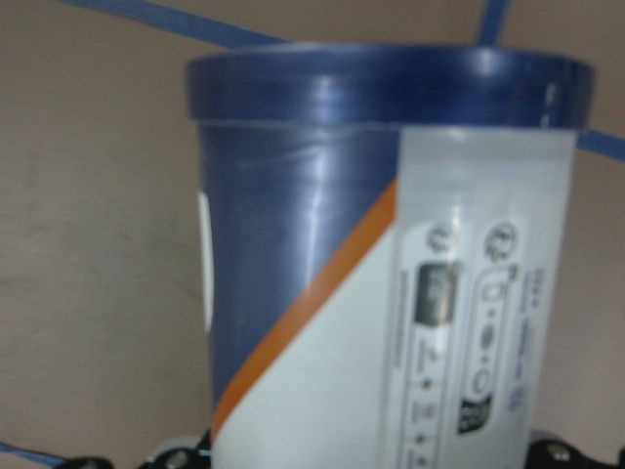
Operator: Can you tell if point x=236, y=32 is closer to the camera than point x=126, y=355?
Robot: yes
Operator: What's the depth of point x=202, y=303 in this frame in cm?
Robot: roughly 23.0 centimetres
Operator: I want to know how far point x=85, y=431 is from point x=464, y=193. (Unit: cm)
Robot: roughly 24.7 centimetres
Operator: Straight-line distance, point x=202, y=303 to point x=126, y=355 in cm?
Robot: roughly 5.0 centimetres
Operator: Estimate how far from the lens point x=492, y=433 is. (Unit: cm)
Robot: roughly 10.9 centimetres
Operator: how far between point x=228, y=428 and point x=492, y=433
(Unit: cm)
Robot: roughly 6.3 centimetres
Operator: Is point x=85, y=431 or point x=464, y=193 the nearer one?
Robot: point x=464, y=193
Operator: distance from camera to point x=228, y=428 in cm?
Robot: roughly 10.2 centimetres
